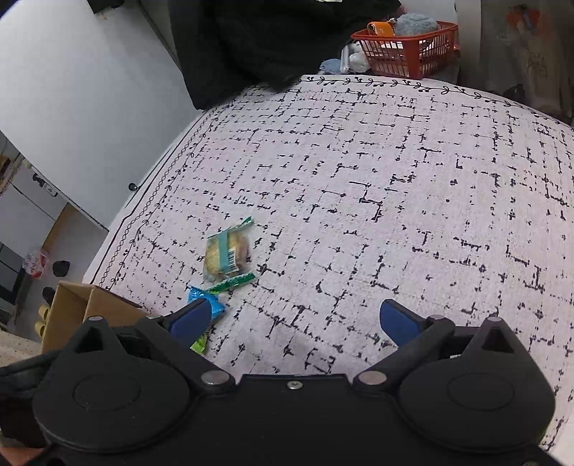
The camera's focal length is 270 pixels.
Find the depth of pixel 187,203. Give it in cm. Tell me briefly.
The distance from the camera to pixel 187,203 is 37.0cm.
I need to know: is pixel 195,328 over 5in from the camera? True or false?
false
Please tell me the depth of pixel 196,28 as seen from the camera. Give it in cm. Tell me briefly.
The distance from the camera to pixel 196,28 is 33.5cm.
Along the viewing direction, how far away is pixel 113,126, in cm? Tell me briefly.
Pixel 113,126 has a depth from the camera of 103.8cm.
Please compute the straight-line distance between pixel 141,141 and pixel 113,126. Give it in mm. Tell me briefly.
The direct distance between pixel 141,141 and pixel 113,126 works out to 192mm.
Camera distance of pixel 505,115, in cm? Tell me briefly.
Pixel 505,115 is at a depth of 23.2cm.
